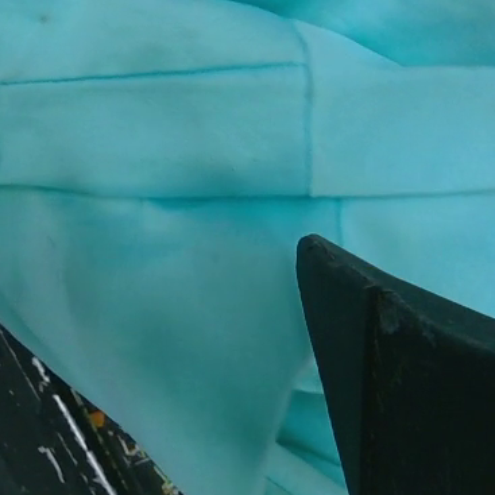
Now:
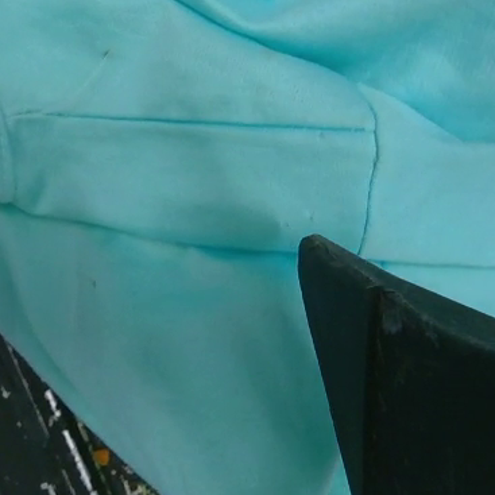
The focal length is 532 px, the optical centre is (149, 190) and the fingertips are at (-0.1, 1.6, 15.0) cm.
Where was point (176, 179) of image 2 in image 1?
[123, 134]
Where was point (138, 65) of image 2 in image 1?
[74, 25]
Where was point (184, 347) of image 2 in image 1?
[149, 299]
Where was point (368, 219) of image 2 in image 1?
[310, 154]
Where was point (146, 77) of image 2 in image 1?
[83, 36]
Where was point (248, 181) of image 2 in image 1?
[191, 128]
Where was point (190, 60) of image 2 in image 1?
[123, 14]
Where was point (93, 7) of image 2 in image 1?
out of view
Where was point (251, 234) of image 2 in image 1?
[201, 181]
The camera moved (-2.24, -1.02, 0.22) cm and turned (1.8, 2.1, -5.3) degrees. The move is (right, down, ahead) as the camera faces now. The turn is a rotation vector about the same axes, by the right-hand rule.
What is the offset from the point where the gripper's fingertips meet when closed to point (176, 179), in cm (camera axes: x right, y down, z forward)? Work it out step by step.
Match in image 1: (123, 134)
Lens distortion: small
With the camera's turn undone = (123, 134) rotated by (-1.8, -2.1, 5.3) degrees = (108, 148)
Parallax in x = 108 - 176 = -68 px
Pixels from centre = 108 - 149 = -41 px
Depth = (focal length * move right - pixels from centre * move ahead) / parallax = (532 * (-2.24) - (-41) * 0.22) / (-68) = (-1191.68 - (-9.02)) / (-68) = -1182.66 / (-68) = 17.4 cm
Right of the camera = (x - centre x) * depth / focal length = (176 - 149) * 17.4 / 532 = 0.9 cm
Down from the camera = (y - centre y) * depth / focal length = (179 - 190) * 17.4 / 532 = -0.4 cm
From the fingertips = (right, down, depth) - fingertips = (0.9, -0.4, 17.4) - (-0.1, 1.6, 15.0) = (1.0, -2.0, 2.4) cm
Would closing now pinch that exact spot? no
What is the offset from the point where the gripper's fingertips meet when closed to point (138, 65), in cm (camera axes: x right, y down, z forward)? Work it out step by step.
Match in image 1: (74, 25)
Lens distortion: small
With the camera's turn undone = (74, 25) rotated by (-1.8, -2.1, 5.3) degrees = (70, 35)
Parallax in x = 70 - 138 = -68 px
Pixels from centre = 70 - 149 = -79 px
Depth = (focal length * move right - pixels from centre * move ahead) / parallax = (532 * (-2.24) - (-79) * 0.22) / (-68) = (-1191.68 - (-17.38)) / (-68) = -1174.3 / (-68) = 17.3 cm
Right of the camera = (x - centre x) * depth / focal length = (138 - 149) * 17.3 / 532 = -0.4 cm
Down from the camera = (y - centre y) * depth / focal length = (65 - 190) * 17.3 / 532 = -4.1 cm
From the fingertips = (right, down, depth) - fingertips = (-0.4, -4.1, 17.3) - (-0.1, 1.6, 15.0) = (-0.3, -5.7, 2.3) cm
Would closing now pinch that exact spot? no
